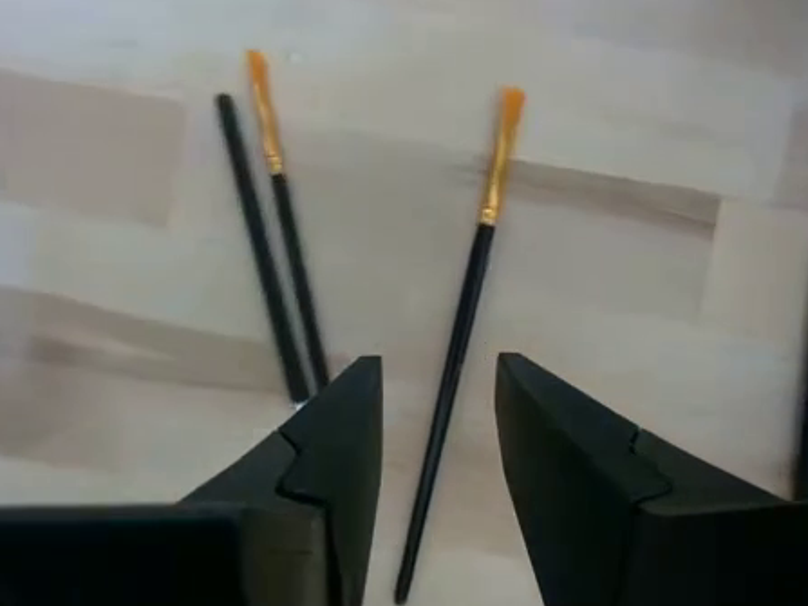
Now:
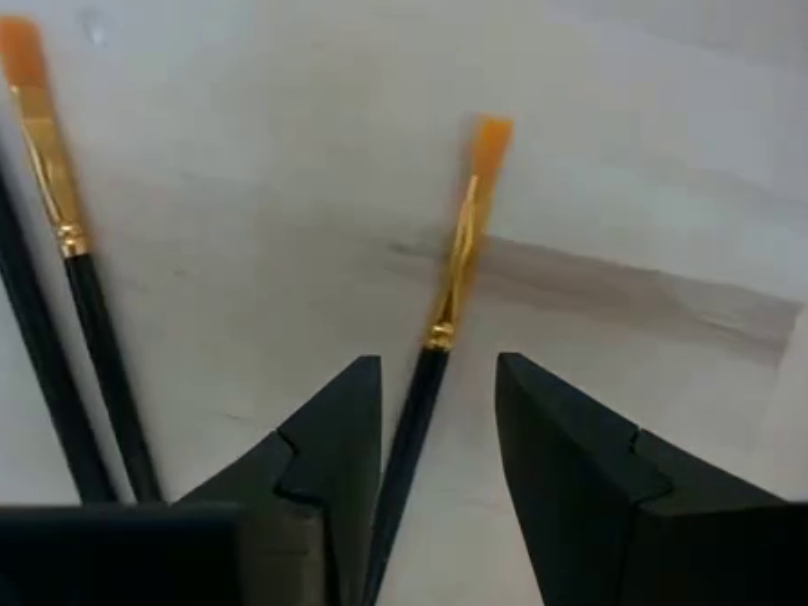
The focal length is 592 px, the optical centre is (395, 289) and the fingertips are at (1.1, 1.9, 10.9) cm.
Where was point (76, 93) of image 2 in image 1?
[281, 87]
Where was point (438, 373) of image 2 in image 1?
[488, 238]
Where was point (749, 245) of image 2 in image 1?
[681, 159]
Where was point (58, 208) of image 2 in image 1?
[269, 148]
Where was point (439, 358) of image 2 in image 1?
[488, 229]
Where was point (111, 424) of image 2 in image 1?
[293, 288]
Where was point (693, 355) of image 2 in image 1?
[653, 233]
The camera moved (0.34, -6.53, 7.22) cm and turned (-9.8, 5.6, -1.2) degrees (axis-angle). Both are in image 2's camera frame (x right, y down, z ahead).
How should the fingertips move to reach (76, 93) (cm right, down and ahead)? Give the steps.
Match in image 1: (281, 87)
Lens distortion: small
Without the rotation = (281, 87) rotated by (9.8, -5.6, 1.2) degrees = (214, -45)
Disparity in x = 214 - 76 = 138 px
Pixels from centre = 214 - 395 = -181 px
Depth = (focal length * move right - pixels from centre * move ahead) / disparity = (592 * 0.34 - (-181) * 7.22) / 138 = (201.28 - (-1306.82)) / 138 = 1508.1 / 138 = 10.9 cm
Right of the camera = (x - centre x) * depth / focal length = (76 - 395) * 10.9 / 592 = -5.9 cm
Down from the camera = (y - centre y) * depth / focal length = (93 - 289) * 10.9 / 592 = -3.6 cm
Offset = (right, down, depth) - fingertips = (-5.9, -3.6, 10.9) - (1.1, 1.9, 10.9) = (-7.0, -5.5, 0.0) cm
Between the fingers? no
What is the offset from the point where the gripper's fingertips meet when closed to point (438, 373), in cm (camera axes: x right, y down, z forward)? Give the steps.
Match in image 1: (488, 238)
Lens distortion: small
Without the rotation = (488, 238) rotated by (9.8, -5.6, 1.2) degrees = (433, 136)
Disparity in y = 136 - 373 = -237 px
Pixels from centre = 136 - 289 = -153 px
Depth = (focal length * move down - pixels from centre * move ahead) / disparity = (592 * (-6.53) - (-153) * 7.22) / (-237) = (-3865.76 - (-1104.66)) / (-237) = -2761.1 / (-237) = 11.7 cm
Right of the camera = (x - centre x) * depth / focal length = (438 - 395) * 11.7 / 592 = 0.8 cm
Down from the camera = (y - centre y) * depth / focal length = (373 - 289) * 11.7 / 592 = 1.7 cm
Offset = (right, down, depth) - fingertips = (0.8, 1.7, 11.7) - (1.1, 1.9, 10.9) = (-0.3, -0.2, 0.8) cm
Between the fingers? maybe
